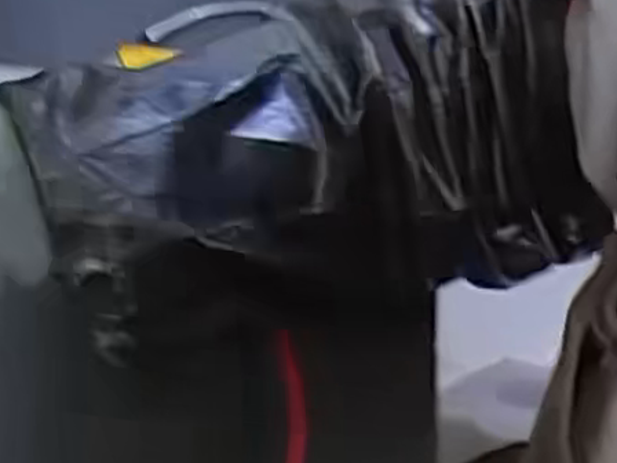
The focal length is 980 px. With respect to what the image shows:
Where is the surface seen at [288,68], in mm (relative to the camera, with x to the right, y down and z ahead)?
(-6, -51, 303)

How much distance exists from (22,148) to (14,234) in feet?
0.09

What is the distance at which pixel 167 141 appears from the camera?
284 mm

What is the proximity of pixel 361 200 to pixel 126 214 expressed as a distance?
3.31 inches

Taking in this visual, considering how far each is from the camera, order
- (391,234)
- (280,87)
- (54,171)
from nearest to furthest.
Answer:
(54,171)
(280,87)
(391,234)

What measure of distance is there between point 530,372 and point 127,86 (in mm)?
253

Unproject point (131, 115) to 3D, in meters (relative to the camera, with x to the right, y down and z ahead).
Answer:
(-0.051, -0.034, 0.280)

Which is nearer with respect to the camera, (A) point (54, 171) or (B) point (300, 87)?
(A) point (54, 171)

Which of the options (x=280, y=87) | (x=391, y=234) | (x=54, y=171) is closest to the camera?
(x=54, y=171)

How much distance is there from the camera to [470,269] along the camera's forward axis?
354 millimetres

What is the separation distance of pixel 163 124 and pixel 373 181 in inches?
2.96

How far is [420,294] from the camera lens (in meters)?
0.35

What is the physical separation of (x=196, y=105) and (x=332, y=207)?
59 mm

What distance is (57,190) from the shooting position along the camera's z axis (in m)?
0.27

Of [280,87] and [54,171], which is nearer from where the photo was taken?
[54,171]

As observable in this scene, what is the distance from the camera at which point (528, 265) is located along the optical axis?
0.38m

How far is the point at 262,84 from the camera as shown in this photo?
0.30 meters

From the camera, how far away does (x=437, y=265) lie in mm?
348

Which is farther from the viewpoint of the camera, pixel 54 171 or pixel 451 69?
pixel 451 69

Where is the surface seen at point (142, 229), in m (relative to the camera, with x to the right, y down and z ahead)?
(-0.048, -0.001, 0.279)

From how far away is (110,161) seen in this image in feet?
0.90

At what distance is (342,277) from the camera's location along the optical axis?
335 millimetres

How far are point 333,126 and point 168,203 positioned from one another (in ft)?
0.19
